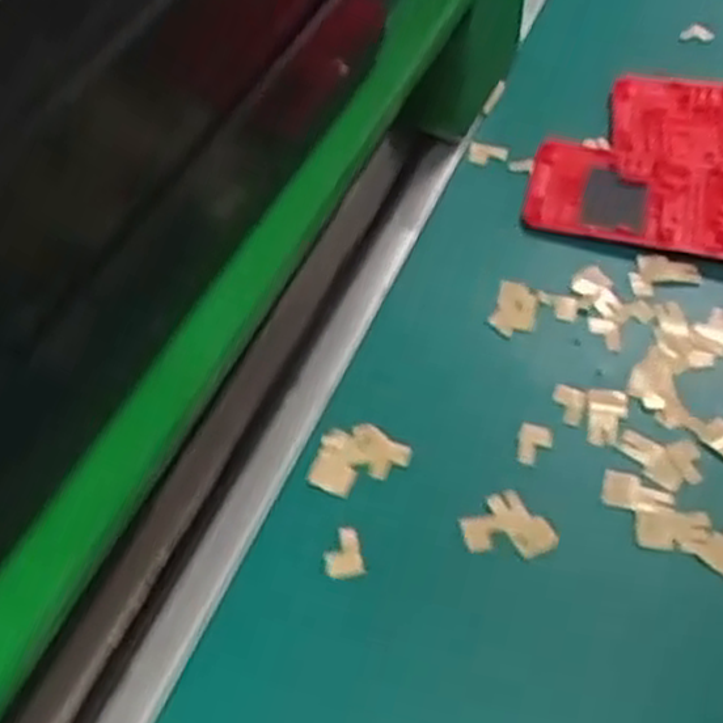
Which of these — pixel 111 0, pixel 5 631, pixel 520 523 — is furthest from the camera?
pixel 520 523

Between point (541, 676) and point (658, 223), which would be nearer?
point (541, 676)

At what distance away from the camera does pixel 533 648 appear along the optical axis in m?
0.41

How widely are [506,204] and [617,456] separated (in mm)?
145

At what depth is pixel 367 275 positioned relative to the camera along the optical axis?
46.5cm

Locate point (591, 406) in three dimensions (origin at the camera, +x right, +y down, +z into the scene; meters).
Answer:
(0.095, 0.019, 0.429)

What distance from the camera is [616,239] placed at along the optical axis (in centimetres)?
48.1

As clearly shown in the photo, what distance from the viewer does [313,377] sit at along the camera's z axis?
1.434ft

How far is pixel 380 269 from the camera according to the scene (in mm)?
466

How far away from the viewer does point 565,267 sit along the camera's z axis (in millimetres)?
479

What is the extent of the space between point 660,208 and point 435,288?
0.12m

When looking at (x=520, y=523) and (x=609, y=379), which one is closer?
(x=520, y=523)

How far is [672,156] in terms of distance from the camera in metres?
0.51

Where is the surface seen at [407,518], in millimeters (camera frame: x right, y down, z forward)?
(18, 61, 408)

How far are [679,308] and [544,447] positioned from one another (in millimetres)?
101

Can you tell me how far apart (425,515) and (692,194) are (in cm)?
21.1

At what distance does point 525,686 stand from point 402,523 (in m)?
0.08

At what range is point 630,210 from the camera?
1.584ft

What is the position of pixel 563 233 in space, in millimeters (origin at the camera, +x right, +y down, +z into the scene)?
(95, -60, 487)

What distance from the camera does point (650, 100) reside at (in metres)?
0.53

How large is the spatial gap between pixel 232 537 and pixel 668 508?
0.551ft

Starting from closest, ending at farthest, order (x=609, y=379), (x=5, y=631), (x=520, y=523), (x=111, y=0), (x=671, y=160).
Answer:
(x=5, y=631) → (x=111, y=0) → (x=520, y=523) → (x=609, y=379) → (x=671, y=160)

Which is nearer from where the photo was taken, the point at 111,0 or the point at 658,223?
the point at 111,0
